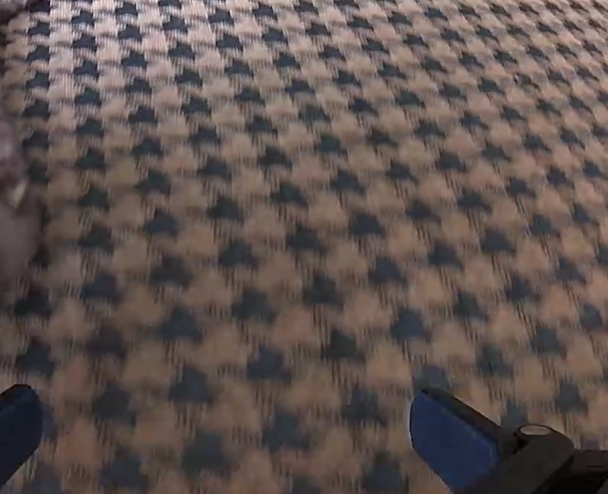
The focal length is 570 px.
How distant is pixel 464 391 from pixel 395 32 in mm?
201

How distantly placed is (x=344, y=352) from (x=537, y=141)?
148mm

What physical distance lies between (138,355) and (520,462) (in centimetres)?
12.4

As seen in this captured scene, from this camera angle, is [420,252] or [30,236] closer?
[30,236]

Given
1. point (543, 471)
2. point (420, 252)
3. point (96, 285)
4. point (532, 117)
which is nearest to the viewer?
point (543, 471)

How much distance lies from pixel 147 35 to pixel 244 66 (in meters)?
0.058

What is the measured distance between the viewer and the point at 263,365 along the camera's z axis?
0.561 feet

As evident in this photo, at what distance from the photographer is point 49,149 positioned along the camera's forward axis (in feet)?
0.710

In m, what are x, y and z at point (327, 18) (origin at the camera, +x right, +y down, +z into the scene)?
(0.016, -0.125, 0.293)

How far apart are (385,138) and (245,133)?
0.060m

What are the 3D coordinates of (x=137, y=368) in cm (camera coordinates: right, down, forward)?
(-5.1, 3.7, 16.5)

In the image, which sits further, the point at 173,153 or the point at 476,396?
the point at 173,153

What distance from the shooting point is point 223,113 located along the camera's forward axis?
0.237m

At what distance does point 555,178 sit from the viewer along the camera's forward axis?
236 mm

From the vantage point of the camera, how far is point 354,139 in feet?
0.773

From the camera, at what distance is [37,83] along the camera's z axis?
244 mm

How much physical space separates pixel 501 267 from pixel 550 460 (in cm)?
13.3

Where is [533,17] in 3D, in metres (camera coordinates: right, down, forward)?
(0.153, -0.148, 0.325)

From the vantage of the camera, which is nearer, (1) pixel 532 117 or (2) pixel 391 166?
(2) pixel 391 166

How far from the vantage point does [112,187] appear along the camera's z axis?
0.207 metres

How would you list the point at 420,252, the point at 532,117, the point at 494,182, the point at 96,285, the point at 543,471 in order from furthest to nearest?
the point at 532,117 → the point at 494,182 → the point at 420,252 → the point at 96,285 → the point at 543,471

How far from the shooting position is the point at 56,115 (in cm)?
23.0

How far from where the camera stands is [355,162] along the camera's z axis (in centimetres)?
22.7
